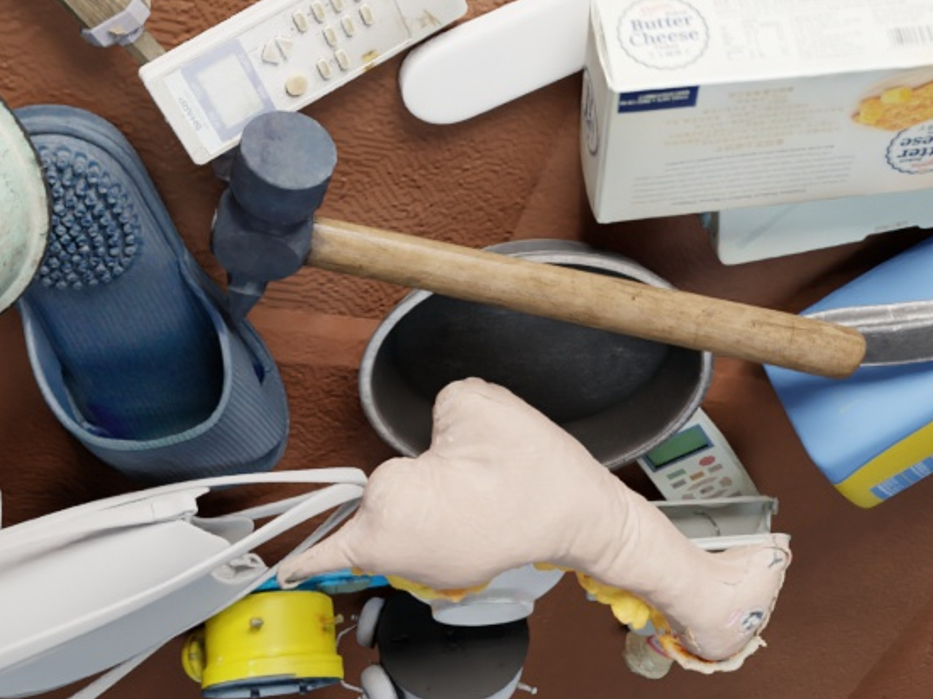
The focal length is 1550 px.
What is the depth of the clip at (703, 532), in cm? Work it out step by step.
Edges: (578, 580), (776, 500)
Real size ≈ 13.6 cm
Size in the image = √((776 - 578)² + (580 - 500)²) = 214 px
Depth = focal length · real size / size in the image = 1550 · 13.6 / 214 = 98.5 cm
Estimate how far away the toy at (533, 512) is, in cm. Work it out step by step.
Edges: (367, 479), (790, 567)
Real size ≈ 23.9 cm
Size in the image = √((790 - 367)² + (567 - 479)²) = 432 px
Depth = focal length · real size / size in the image = 1550 · 23.9 / 432 = 85.8 cm
